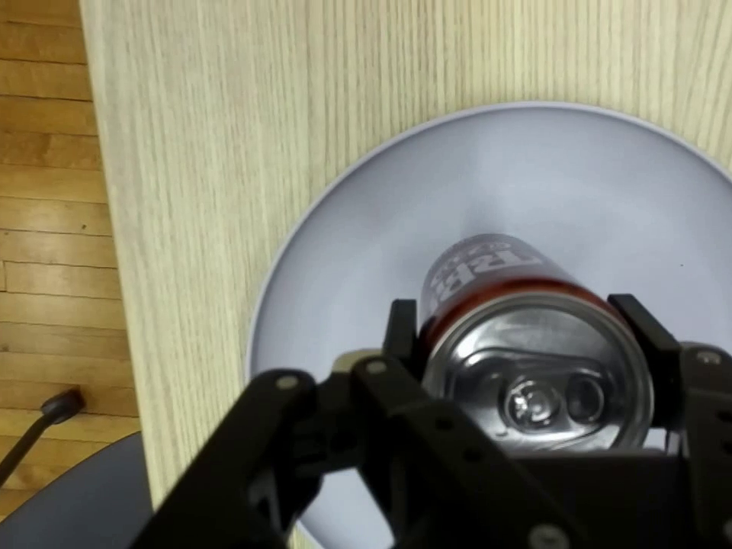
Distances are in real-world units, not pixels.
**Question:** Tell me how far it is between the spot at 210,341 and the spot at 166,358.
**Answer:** around 2.5 cm

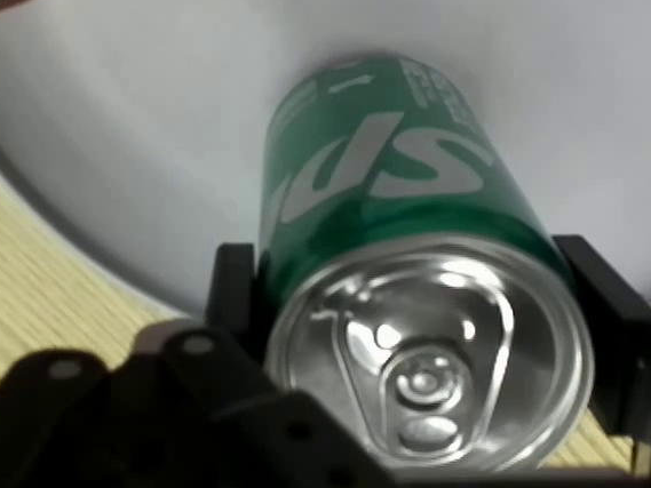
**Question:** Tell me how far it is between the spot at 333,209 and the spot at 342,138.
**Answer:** around 2.8 cm

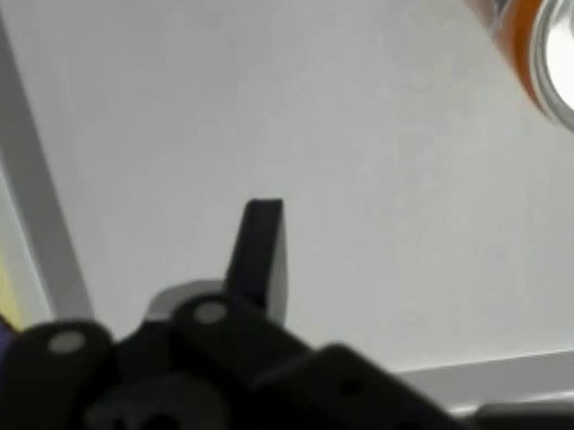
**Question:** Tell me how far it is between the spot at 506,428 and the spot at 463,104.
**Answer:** around 21.4 cm

